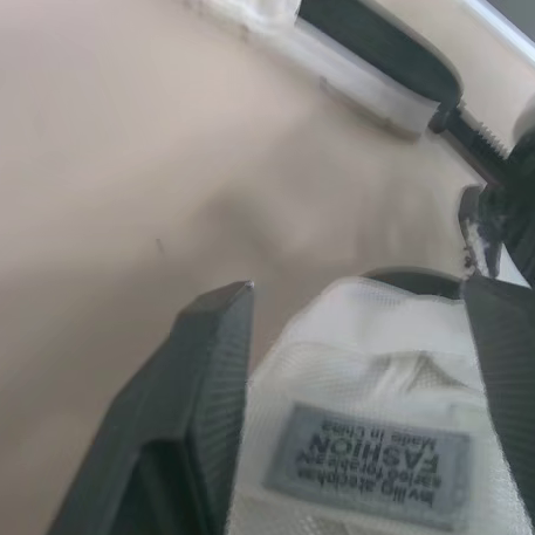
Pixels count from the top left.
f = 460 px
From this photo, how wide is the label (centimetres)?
1.7 centimeters
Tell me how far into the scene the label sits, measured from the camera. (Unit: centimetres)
8.4 centimeters
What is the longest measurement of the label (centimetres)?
3.6 centimeters
